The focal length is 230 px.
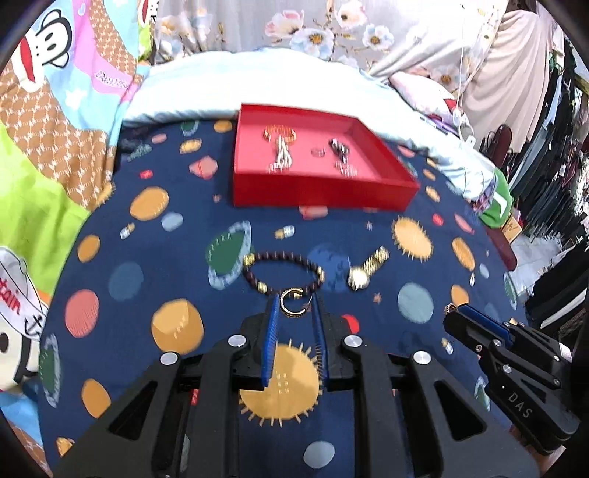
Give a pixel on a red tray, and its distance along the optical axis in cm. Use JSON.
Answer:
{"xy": [323, 191], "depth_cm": 25.1}

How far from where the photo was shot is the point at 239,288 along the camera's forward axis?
0.629 ft

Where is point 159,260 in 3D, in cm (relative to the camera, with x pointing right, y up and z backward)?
(-13.0, -2.0, -19.0)

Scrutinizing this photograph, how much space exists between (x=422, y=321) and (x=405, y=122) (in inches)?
24.41

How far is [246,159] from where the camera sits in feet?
1.033

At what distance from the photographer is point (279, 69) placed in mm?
715

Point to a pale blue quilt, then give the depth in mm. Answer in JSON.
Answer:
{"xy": [258, 81], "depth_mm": 526}

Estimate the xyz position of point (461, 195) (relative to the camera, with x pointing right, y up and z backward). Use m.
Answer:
(0.384, 0.099, -0.412)

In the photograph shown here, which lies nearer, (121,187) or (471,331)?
(471,331)

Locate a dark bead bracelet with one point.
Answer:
(250,274)

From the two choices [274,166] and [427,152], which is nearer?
[274,166]

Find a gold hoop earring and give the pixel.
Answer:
[285, 307]

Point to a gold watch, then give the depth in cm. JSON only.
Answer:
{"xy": [359, 277], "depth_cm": 21.7}

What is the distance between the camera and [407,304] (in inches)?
8.26

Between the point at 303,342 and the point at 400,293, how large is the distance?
117 millimetres

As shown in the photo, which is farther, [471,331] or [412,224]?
[412,224]

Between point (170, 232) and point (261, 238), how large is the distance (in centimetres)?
9.8

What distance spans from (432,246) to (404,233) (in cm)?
5.0

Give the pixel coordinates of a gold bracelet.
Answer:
[279,134]

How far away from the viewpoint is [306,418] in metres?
0.130

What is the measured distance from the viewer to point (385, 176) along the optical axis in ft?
1.130

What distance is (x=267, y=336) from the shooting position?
8.3 cm

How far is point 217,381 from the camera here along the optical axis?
0.056m
